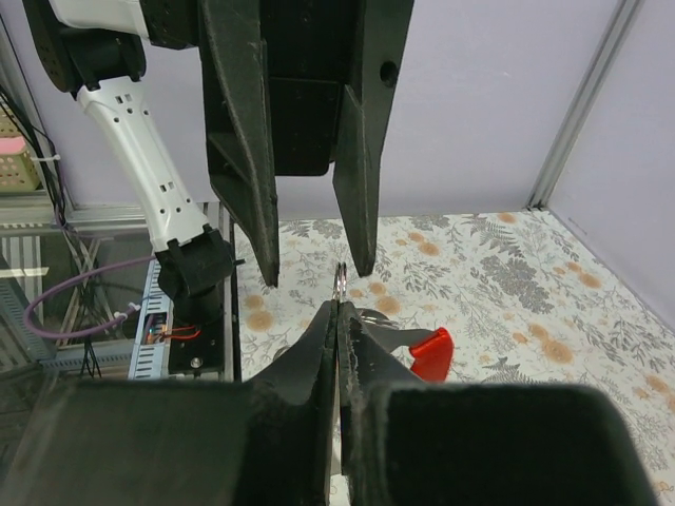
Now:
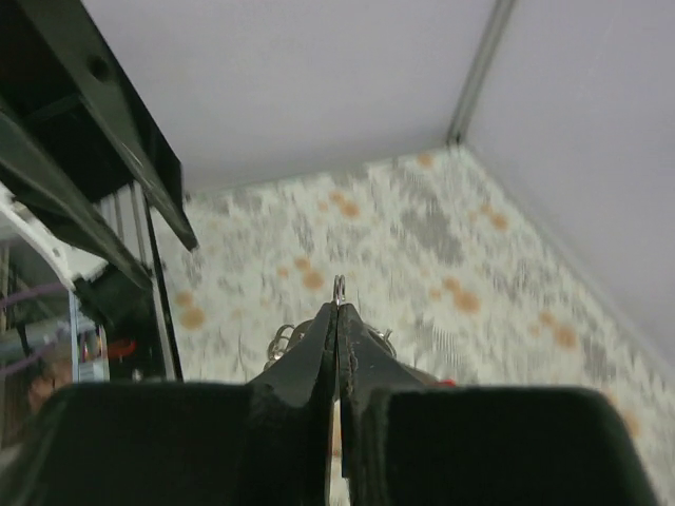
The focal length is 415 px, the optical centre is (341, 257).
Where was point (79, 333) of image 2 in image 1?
[147, 315]
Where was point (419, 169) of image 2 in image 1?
[501, 224]
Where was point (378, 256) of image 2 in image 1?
[457, 293]
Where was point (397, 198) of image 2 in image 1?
[478, 246]
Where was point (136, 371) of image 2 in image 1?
[196, 360]
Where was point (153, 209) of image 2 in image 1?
[237, 224]
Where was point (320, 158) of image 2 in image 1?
[400, 206]
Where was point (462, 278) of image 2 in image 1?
[550, 328]
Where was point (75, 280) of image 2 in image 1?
[169, 240]
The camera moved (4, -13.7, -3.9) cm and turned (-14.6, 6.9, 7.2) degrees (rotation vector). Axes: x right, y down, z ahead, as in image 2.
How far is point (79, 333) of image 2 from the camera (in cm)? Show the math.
Same point in image 1: (147, 315)
Lens distortion: small
Corrected for the turn = (147, 315) rotated by (14.6, -6.9, -7.2) degrees = (87, 238)
Parallax in y = 238 - 333 = -95 px
Pixels from centre = 238 - 257 = -19 px
Depth = (focal length * move down - pixels from centre * move ahead) / parallax = (415 * (-13.7) - (-19) * (-3.9)) / (-95) = (-5685.5 - 74.1) / (-95) = -5759.6 / (-95) = 60.6 cm
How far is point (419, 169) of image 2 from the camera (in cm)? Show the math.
Same point in image 1: (501, 224)
Lens distortion: small
Corrected for the turn = (501, 224) rotated by (14.6, -6.9, -7.2) degrees = (441, 99)
Parallax in y = 99 - 169 = -70 px
Pixels from centre = 99 - 257 = -158 px
Depth = (focal length * move down - pixels from centre * move ahead) / parallax = (415 * (-13.7) - (-158) * (-3.9)) / (-70) = (-5685.5 - 616.2) / (-70) = -6301.7 / (-70) = 90.0 cm
